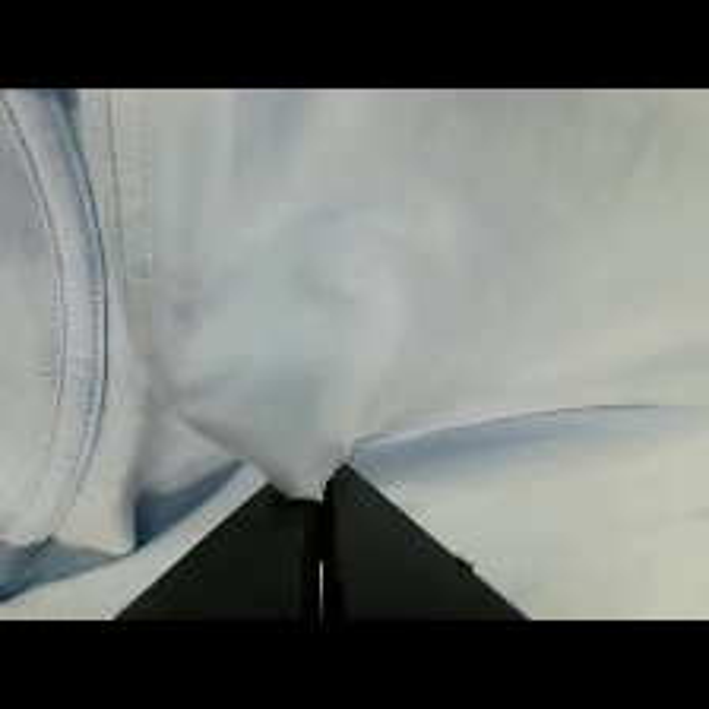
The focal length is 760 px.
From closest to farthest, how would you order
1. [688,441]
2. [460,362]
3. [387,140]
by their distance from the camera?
[387,140] < [460,362] < [688,441]

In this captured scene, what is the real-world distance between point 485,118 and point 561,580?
20.9 cm

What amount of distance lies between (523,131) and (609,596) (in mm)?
230

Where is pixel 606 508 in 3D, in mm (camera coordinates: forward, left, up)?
(309, -112, -57)

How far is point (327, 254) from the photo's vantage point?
0.20m

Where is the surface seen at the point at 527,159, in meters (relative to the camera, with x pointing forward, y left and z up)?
(0.212, -0.055, 0.058)

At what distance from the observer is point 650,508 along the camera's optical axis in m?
0.32

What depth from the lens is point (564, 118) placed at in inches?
8.18

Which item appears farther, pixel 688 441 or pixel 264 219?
pixel 688 441

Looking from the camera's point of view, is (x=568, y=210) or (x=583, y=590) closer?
(x=568, y=210)

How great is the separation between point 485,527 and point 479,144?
14.9 centimetres

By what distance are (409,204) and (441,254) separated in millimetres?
20

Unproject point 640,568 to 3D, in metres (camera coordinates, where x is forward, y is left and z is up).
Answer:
(0.343, -0.140, -0.091)

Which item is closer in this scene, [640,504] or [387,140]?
[387,140]

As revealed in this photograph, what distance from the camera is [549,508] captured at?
0.30 metres

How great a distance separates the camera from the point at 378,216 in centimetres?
20.5

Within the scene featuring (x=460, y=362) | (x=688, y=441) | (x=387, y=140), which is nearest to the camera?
(x=387, y=140)

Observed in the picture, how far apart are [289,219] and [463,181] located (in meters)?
0.05

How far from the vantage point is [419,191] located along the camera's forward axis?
206mm

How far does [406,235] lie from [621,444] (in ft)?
0.45

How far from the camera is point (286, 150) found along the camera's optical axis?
0.18m

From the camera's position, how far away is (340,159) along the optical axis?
192 millimetres

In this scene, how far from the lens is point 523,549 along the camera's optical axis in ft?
1.00
